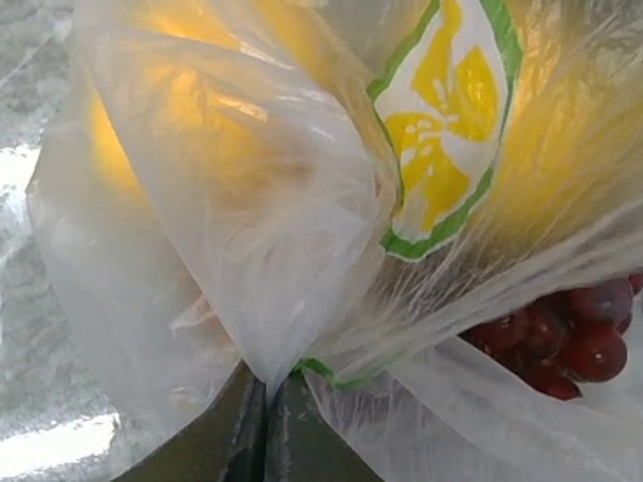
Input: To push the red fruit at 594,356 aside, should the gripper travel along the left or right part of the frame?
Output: Right
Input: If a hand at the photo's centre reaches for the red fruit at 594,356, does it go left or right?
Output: Right
